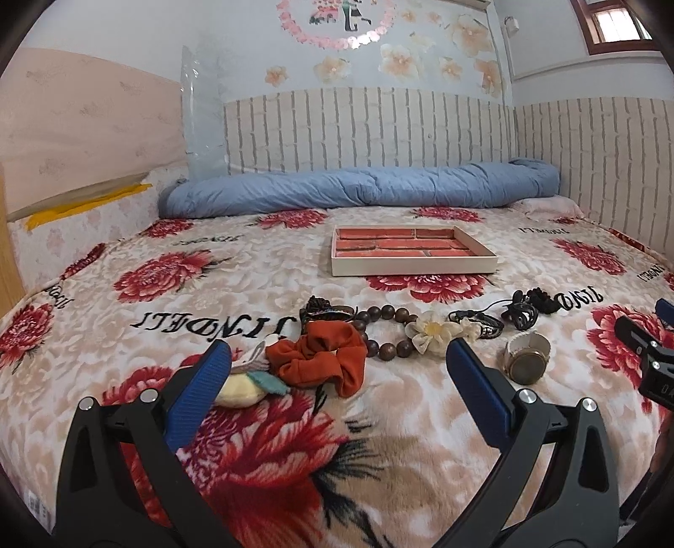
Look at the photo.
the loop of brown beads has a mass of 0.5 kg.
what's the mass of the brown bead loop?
0.5 kg
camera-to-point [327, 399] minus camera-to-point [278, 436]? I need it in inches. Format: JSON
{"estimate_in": 1.8}
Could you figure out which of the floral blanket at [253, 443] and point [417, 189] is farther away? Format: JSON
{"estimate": "point [417, 189]"}
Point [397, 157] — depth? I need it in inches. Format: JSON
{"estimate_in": 53.7}
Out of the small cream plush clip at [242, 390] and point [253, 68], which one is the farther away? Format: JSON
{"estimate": "point [253, 68]"}
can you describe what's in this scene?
a bed with a cream blanket covered in big red flowers has a group of small accessories on it, including an orange scrunchie, a loop of brown beads, a cream flower-shaped piece and some black cord-like items. behind them is a shallow pale tray with a red interior, and a rolled blue quilt lies along the back by the wall. dark gripper jaws with blue pads reach in from the front.
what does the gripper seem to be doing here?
it looks like it's about to pick up the small accessories, maybe to put them in the tray.
